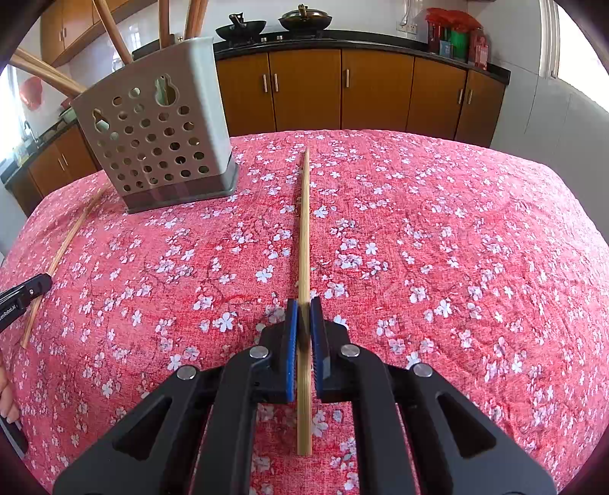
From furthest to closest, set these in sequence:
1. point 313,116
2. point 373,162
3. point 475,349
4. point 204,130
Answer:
point 313,116 → point 373,162 → point 204,130 → point 475,349

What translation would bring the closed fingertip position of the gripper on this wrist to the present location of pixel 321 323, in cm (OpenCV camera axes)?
(0.6, -0.6, -4.0)

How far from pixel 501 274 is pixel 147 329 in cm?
25.3

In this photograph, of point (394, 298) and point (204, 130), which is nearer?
point (394, 298)

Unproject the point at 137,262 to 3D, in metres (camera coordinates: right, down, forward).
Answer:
(-0.134, 0.012, 0.154)

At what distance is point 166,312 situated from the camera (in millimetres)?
127

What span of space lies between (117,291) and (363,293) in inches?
7.03

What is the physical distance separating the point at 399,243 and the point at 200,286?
140mm

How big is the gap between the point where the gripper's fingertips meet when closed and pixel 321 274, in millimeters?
27

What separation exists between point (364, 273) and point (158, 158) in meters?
0.188

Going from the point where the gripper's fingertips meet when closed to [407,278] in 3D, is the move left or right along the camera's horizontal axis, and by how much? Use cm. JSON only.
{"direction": "right", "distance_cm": 6.4}

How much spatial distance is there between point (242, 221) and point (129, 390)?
14.9cm

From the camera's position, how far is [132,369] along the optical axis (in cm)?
10.1

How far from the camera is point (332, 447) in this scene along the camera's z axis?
0.261ft

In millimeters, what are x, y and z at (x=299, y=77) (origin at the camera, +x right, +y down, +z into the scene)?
(-26, -894, 1007)

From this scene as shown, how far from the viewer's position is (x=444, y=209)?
7.16 inches

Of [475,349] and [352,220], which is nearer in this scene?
[475,349]

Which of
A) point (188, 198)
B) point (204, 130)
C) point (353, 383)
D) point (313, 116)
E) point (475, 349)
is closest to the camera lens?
point (353, 383)

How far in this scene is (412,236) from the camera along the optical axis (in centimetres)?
16.3

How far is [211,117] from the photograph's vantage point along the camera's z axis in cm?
15.1

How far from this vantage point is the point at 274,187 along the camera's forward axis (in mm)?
206

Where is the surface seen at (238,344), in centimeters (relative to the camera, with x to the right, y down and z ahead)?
(-3.6, 5.3, 11.6)

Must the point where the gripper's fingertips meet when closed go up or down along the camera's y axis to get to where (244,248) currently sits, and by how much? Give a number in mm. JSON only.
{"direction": "up", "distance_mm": 36}

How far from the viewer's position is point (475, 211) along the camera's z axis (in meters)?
0.182

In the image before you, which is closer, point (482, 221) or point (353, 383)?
point (353, 383)

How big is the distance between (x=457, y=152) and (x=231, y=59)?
1211 mm

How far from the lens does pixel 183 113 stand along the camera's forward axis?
0.138m
